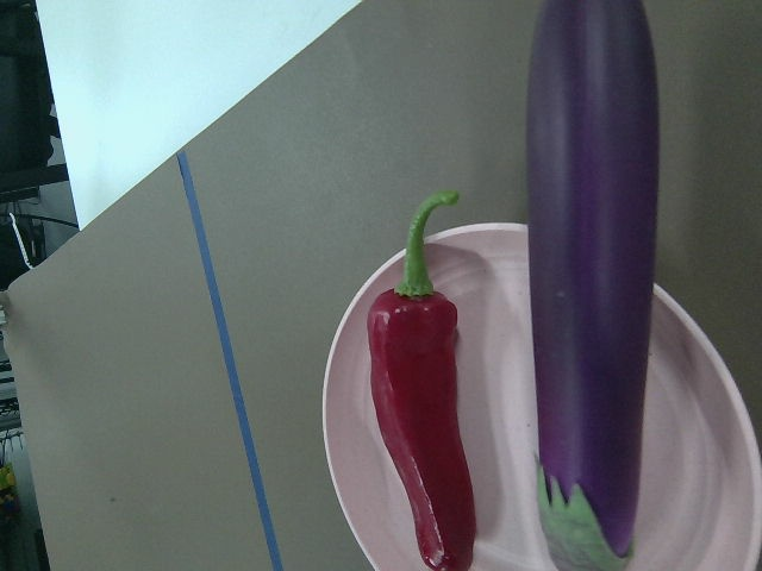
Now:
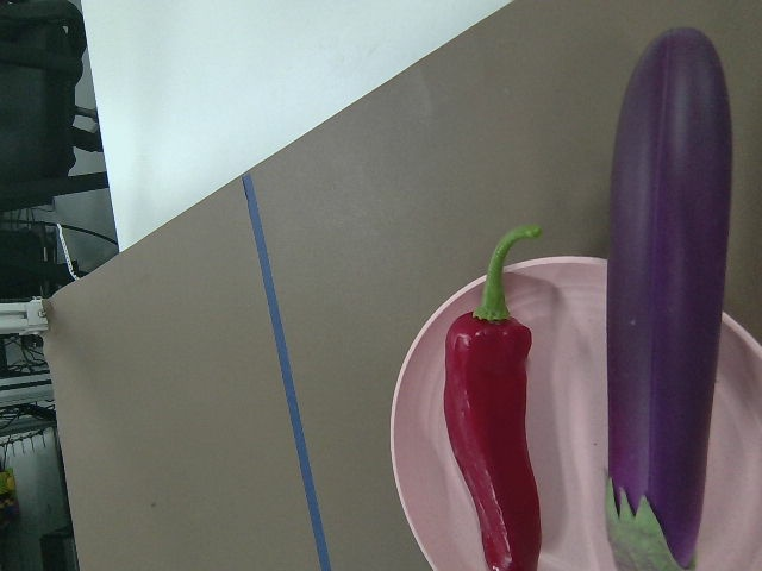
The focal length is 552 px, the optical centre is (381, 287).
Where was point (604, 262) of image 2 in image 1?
[527, 226]
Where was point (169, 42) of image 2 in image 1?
[117, 19]
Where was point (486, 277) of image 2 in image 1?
[406, 250]
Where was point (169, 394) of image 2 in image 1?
[121, 385]
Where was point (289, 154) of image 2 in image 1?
[221, 127]
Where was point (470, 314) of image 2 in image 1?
[392, 290]
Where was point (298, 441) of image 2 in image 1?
[243, 430]
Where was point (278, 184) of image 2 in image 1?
[211, 161]
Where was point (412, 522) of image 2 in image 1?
[347, 513]
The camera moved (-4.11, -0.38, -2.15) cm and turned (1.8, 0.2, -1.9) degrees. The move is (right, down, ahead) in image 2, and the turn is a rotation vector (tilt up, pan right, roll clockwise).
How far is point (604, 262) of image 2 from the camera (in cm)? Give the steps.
Same point in image 1: (527, 226)
Lens distortion: small
Corrected for the turn = (527, 226) rotated by (-1.8, -0.2, 1.9) degrees = (526, 248)
Disparity in x = 526 - 604 = -78 px
Pixels from centre = 526 - 381 = 145 px
Depth = (focal length × move right - pixels from centre × move ahead) / disparity = (552 × (-4.11) - 145 × (-2.15)) / (-78) = (-2268.72 - (-311.75)) / (-78) = -1956.97 / (-78) = 25.1 cm
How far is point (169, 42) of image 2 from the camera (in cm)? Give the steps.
Same point in image 1: (117, 19)
Lens distortion: small
Corrected for the turn = (117, 19) rotated by (-1.8, -0.2, 1.9) degrees = (127, 31)
Disparity in x = 127 - 169 = -42 px
Pixels from centre = 127 - 381 = -254 px
Depth = (focal length × move right - pixels from centre × move ahead) / disparity = (552 × (-4.11) - (-254) × (-2.15)) / (-42) = (-2268.72 - 546.1) / (-42) = -2814.82 / (-42) = 67.0 cm
